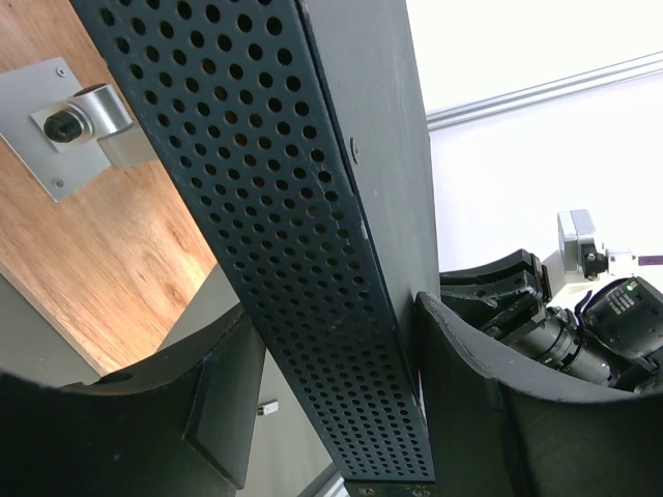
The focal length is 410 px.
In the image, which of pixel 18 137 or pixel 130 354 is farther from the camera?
pixel 130 354

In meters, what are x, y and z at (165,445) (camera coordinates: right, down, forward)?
(-0.027, 0.031, 0.064)

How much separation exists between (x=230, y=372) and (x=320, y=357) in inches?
1.45

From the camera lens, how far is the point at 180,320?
18.23 inches

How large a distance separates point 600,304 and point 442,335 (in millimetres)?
325

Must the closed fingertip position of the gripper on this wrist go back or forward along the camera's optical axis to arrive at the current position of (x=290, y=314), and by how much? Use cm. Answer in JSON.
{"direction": "back", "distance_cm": 3.2}

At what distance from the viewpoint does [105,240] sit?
1.243 feet

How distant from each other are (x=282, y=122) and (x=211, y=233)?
36 mm

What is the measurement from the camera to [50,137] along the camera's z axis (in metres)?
0.315

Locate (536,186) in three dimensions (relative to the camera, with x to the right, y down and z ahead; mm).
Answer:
(429, -134, 865)

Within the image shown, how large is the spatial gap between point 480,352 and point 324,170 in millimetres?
52

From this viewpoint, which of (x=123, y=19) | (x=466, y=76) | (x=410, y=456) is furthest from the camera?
(x=466, y=76)

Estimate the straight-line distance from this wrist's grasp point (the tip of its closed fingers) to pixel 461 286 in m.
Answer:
0.252

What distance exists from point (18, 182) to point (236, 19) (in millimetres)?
336

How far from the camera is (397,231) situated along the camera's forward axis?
13.5 cm

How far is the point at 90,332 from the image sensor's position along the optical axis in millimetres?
352

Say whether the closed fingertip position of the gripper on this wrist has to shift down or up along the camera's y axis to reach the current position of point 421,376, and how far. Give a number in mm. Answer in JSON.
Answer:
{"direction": "down", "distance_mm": 23}

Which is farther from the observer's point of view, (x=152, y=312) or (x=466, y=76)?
(x=466, y=76)

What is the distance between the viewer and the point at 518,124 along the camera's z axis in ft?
2.905

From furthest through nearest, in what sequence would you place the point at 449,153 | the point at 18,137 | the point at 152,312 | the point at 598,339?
the point at 449,153
the point at 152,312
the point at 598,339
the point at 18,137

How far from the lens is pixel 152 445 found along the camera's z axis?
0.199ft

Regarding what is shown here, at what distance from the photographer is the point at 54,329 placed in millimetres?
329

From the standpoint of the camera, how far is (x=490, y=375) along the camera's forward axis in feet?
0.242

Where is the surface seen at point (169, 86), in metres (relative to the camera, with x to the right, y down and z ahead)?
(-0.034, -0.033, 0.081)

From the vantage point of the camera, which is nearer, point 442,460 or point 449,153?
point 442,460

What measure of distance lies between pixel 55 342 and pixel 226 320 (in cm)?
30.0

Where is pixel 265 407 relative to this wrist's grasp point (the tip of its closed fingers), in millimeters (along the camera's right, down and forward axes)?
(-104, 210, 435)
